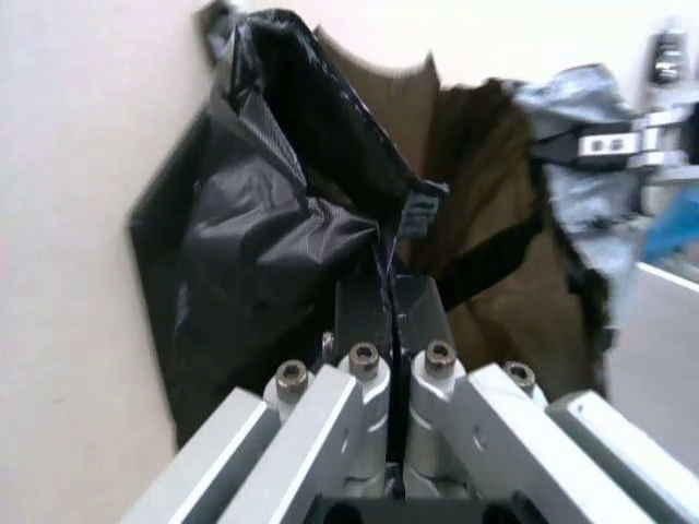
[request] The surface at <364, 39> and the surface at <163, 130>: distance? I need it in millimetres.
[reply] 320 mm
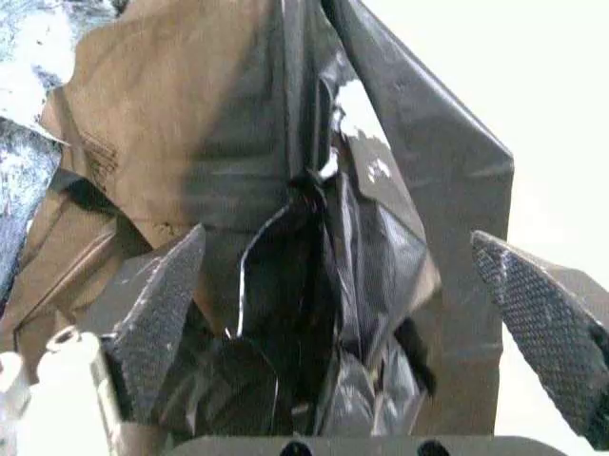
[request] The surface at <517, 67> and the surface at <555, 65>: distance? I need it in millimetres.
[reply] 25 mm
